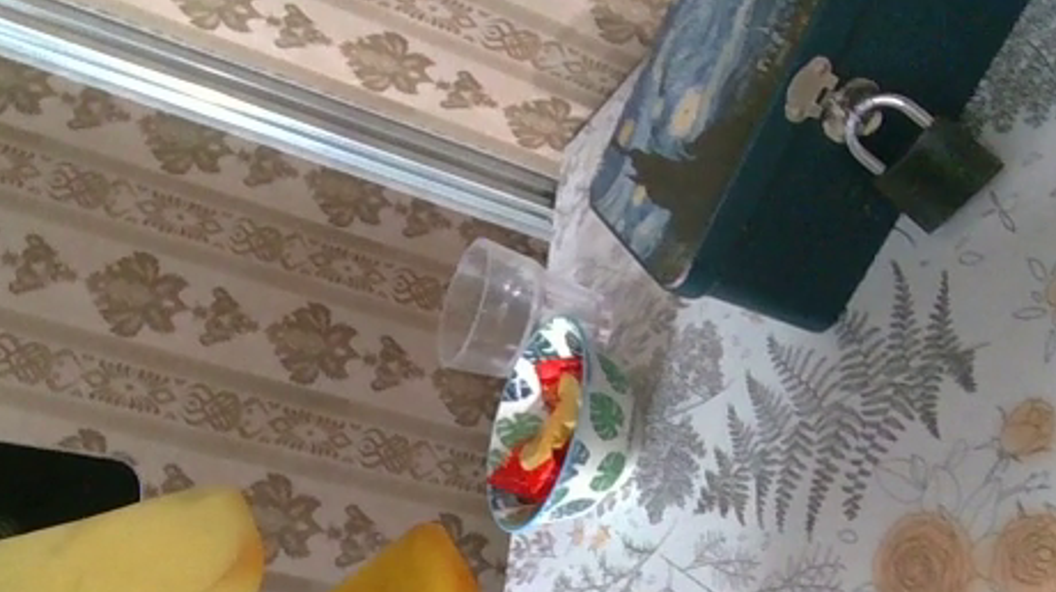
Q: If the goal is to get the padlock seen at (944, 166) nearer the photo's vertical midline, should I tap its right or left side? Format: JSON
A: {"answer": "right"}
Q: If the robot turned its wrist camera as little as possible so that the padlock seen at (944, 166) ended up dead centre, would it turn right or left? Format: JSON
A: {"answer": "right"}
